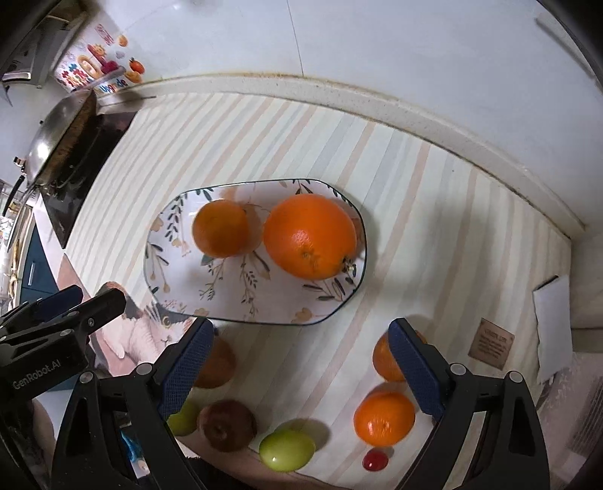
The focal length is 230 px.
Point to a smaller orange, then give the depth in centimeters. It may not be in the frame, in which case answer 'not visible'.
[222, 228], 22.5 cm
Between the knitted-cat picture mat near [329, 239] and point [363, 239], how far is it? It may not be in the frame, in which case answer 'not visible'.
not visible
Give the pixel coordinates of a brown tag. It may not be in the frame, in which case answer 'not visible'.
[491, 343]
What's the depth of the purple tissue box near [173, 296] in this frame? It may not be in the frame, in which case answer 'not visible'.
not visible
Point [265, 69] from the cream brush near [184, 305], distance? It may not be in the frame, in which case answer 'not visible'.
not visible
